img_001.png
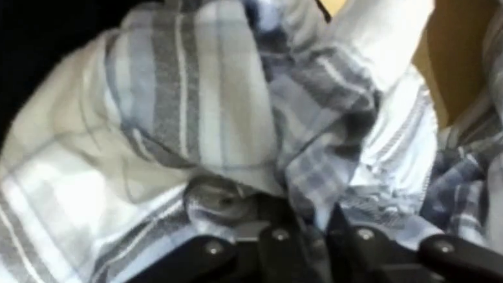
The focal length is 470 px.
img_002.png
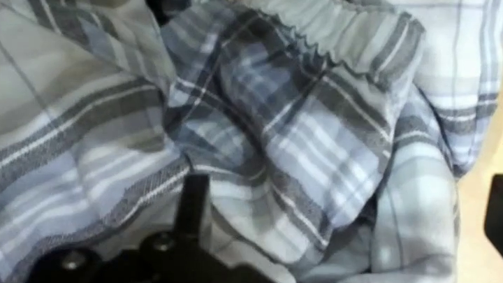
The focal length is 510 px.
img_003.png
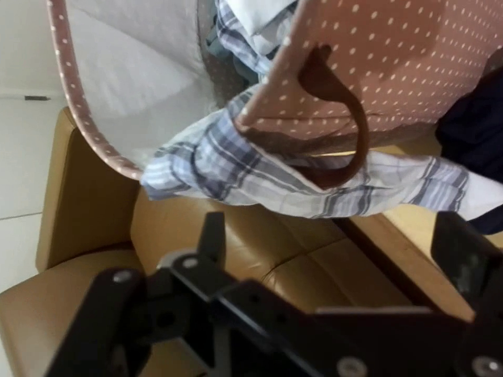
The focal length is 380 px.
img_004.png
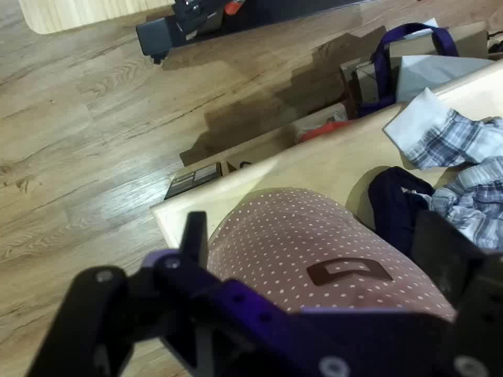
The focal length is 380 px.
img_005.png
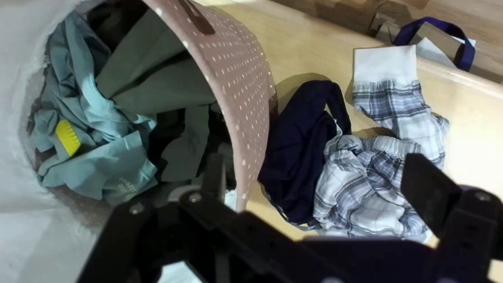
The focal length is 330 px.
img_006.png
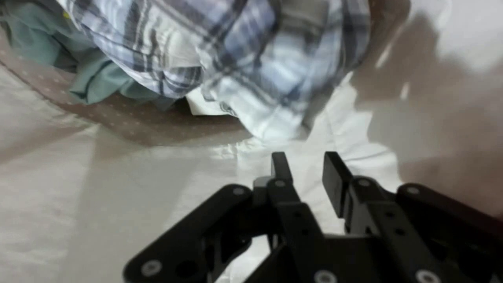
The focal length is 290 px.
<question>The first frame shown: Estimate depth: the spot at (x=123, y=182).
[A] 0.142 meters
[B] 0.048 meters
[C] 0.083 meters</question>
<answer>A</answer>
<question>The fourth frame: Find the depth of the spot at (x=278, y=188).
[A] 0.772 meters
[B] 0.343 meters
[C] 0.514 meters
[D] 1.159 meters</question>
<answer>A</answer>
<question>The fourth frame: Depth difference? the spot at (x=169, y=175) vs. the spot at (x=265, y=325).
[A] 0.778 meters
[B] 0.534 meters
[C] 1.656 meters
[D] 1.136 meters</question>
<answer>D</answer>
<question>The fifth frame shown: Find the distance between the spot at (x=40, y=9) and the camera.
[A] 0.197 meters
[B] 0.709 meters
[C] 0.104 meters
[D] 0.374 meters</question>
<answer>D</answer>
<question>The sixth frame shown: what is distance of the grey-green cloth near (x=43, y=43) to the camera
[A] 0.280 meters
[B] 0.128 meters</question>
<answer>A</answer>
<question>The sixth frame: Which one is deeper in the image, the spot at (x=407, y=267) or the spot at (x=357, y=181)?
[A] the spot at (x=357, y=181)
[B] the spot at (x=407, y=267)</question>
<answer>A</answer>
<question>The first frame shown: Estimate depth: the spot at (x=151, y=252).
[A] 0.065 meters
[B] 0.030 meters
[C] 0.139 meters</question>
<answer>C</answer>
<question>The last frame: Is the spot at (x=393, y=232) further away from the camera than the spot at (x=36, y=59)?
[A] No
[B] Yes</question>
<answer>A</answer>
